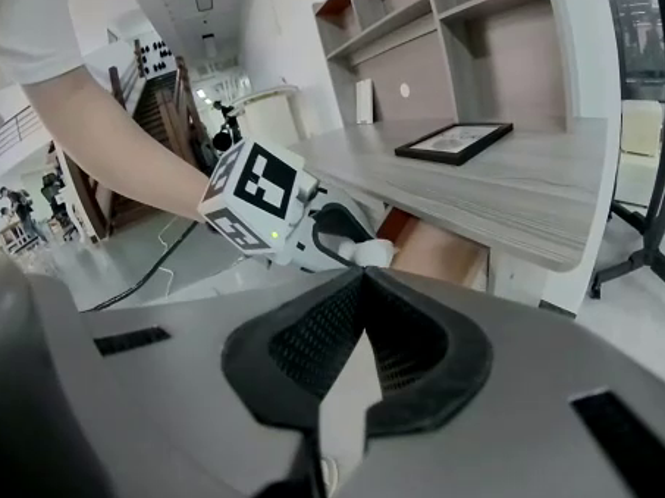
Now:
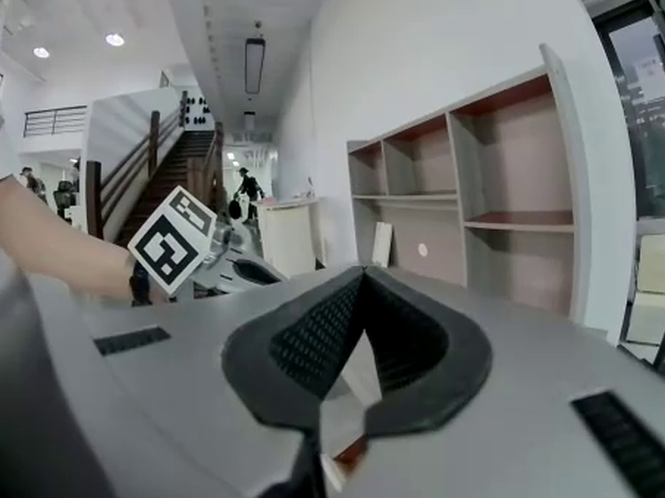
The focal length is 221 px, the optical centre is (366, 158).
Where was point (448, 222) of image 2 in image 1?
[427, 48]
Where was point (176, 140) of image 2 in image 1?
[141, 91]
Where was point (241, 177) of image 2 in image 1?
[218, 111]
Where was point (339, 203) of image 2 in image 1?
[317, 88]
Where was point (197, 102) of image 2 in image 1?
[152, 48]
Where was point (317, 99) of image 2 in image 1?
out of view
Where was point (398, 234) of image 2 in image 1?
[378, 85]
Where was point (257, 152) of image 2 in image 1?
[227, 82]
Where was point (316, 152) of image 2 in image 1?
[285, 46]
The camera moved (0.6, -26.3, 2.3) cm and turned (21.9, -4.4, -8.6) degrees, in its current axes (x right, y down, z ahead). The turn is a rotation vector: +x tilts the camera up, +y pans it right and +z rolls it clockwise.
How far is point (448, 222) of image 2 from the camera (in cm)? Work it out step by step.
Same point in image 1: (427, 48)
Lens distortion: too large to triangulate
Depth: about 69.5 cm
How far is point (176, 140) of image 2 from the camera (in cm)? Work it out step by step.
Same point in image 1: (141, 91)
Lens distortion: too large to triangulate
Depth: about 453.4 cm
